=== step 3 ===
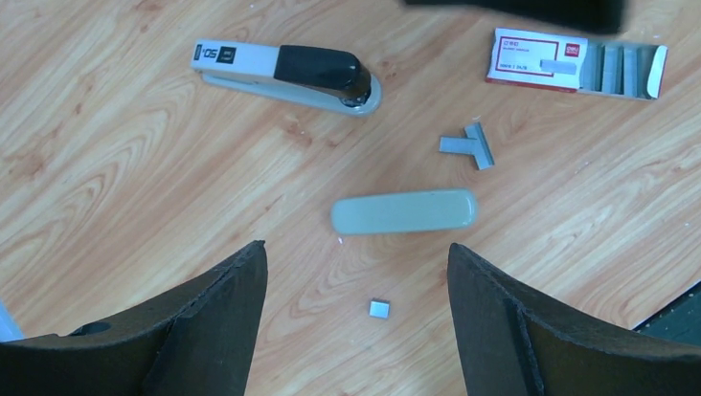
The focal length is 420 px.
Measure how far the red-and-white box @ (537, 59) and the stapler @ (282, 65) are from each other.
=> 0.189 m
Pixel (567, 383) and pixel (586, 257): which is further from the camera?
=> Pixel (586, 257)
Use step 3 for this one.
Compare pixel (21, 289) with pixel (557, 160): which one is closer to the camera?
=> Pixel (557, 160)
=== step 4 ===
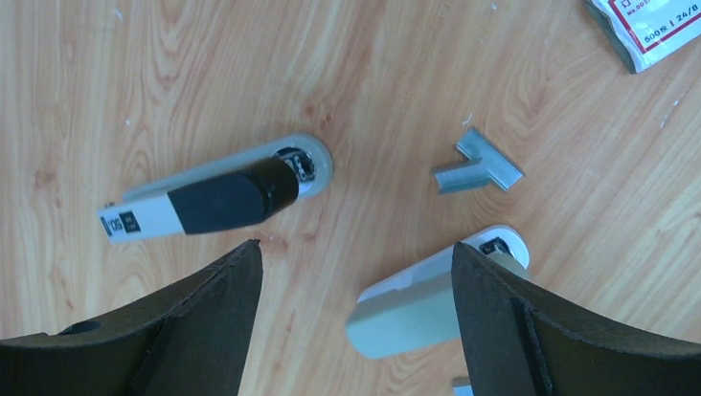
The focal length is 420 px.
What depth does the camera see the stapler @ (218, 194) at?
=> 0.194 m
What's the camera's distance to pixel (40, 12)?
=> 0.261 m
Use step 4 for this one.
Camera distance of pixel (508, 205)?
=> 0.216 m
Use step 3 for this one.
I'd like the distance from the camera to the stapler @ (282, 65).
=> 0.297 m
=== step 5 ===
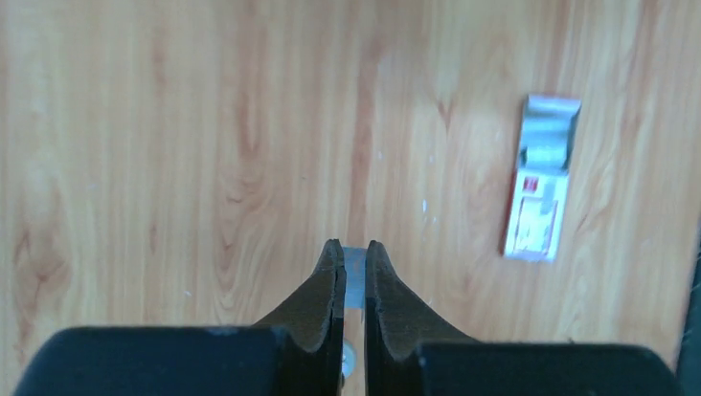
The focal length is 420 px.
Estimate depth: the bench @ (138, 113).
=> 0.349 m
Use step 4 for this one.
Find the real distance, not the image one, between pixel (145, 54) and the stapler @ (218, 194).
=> 0.118 m
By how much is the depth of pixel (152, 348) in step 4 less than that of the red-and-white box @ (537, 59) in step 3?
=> 0.236 m
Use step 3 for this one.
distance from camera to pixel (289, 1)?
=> 0.352 m
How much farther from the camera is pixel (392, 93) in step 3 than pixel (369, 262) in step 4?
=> 0.083 m
